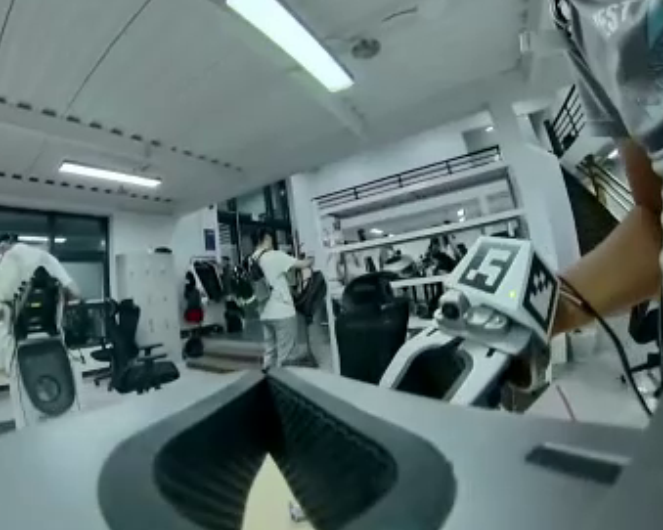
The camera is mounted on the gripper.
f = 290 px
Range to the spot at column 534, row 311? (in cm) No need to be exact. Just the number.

24

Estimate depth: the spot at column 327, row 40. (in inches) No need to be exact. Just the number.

74

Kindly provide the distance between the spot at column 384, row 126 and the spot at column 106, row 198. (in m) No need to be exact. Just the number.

4.45

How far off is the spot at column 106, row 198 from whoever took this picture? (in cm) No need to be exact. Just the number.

387

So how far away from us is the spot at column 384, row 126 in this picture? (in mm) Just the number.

3403

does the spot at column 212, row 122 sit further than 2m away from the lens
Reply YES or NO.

YES

